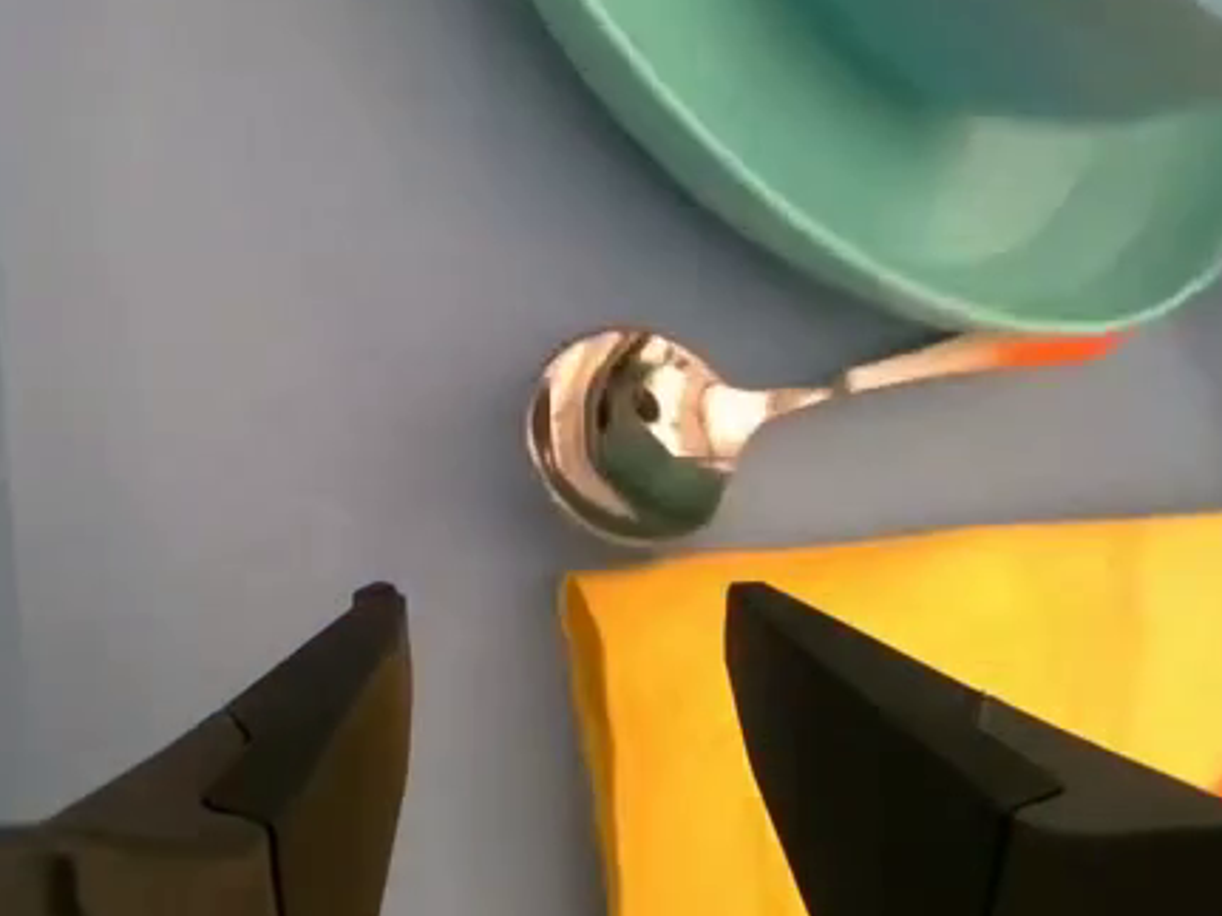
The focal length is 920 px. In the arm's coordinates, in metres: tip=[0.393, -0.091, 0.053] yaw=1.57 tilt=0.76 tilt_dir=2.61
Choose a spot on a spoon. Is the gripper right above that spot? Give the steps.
Spoon: at (645, 426)
Where the gripper would land: (397, 648)
Offset right in the picture ~ 0.038 m
Offset up in the picture ~ 0.039 m
Picture right, in the arm's axes = (cos(yaw), sin(yaw)) = (cos(1.57), sin(1.57)) = (0.001, 1.000)
Picture up, in the arm's axes = (-sin(yaw), cos(yaw)) = (-1.000, 0.001)
Move = offset right * picture right + offset up * picture up = 0.038 * (0.001, 1.000) + 0.039 * (-1.000, 0.001) = (-0.039, 0.038) m
New position = tip + move = (0.393, -0.091) + (-0.039, 0.038) = (0.354, -0.053) m
Distance to move = sqrt((-0.039)**2 + 0.038**2) = 0.054 m
Lined up (within 0.02 m)? 0.054 >= 0.02, so no
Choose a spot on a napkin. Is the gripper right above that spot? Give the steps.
Napkin: at (1141, 628)
Where the gripper would land: (397, 648)
Offset right in the picture ~ 0.176 m
Offset up in the picture ~ 0.008 m
Picture right, in the arm's axes = (cos(yaw), sin(yaw)) = (cos(1.57), sin(1.57)) = (0.001, 1.000)
Picture up, in the arm's axes = (-sin(yaw), cos(yaw)) = (-1.000, 0.001)
Move = offset right * picture right + offset up * picture up = 0.176 * (0.001, 1.000) + 0.008 * (-1.000, 0.001) = (-0.008, 0.176) m
New position = tip + move = (0.393, -0.091) + (-0.008, 0.176) = (0.385, 0.085) m
Distance to move = sqrt((-0.008)**2 + 0.176**2) = 0.176 m
Lined up (within 0.02 m)? 0.176 >= 0.02, so no
